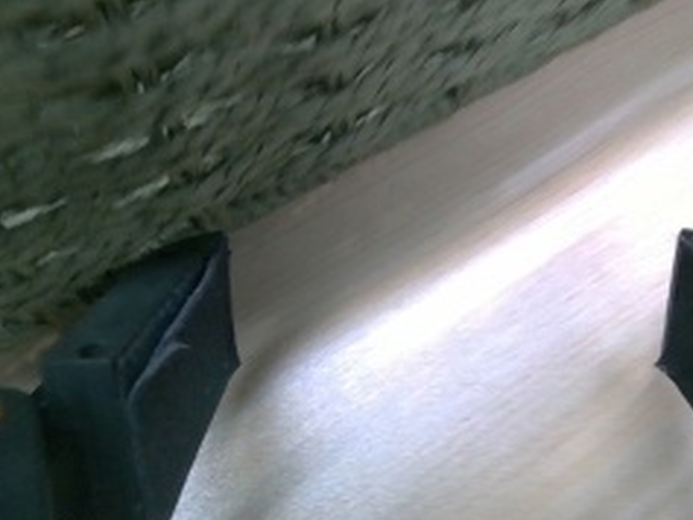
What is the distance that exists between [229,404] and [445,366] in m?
0.038

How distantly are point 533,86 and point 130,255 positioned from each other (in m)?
0.091

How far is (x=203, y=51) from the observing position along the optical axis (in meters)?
0.081

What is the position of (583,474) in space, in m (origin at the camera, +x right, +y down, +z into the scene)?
(0.041, 0.037, 0.107)

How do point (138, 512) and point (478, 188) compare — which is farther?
point (478, 188)

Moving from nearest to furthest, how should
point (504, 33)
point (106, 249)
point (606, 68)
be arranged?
point (106, 249)
point (504, 33)
point (606, 68)

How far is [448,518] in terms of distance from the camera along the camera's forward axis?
10.5 cm

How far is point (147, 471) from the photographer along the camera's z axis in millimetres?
70

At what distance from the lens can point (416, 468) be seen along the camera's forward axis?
108 millimetres

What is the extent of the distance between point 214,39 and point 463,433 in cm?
7.5

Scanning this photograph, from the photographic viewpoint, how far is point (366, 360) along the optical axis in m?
0.114

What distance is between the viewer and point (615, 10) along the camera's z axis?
0.441ft

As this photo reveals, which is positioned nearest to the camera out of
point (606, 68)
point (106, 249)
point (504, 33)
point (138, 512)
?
point (138, 512)

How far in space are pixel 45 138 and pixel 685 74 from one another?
130 millimetres

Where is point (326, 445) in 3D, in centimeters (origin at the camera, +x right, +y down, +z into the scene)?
(-0.3, 3.1, 10.9)

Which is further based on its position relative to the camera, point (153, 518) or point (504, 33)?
point (504, 33)

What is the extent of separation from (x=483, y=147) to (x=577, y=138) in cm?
2.0

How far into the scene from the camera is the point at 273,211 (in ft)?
0.413

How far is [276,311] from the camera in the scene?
0.118m

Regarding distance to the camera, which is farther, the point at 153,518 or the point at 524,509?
the point at 524,509

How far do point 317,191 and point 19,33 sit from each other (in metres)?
0.068

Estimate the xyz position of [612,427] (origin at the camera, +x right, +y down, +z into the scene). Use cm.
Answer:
(4.7, 3.0, 11.0)

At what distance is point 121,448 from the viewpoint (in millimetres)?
68
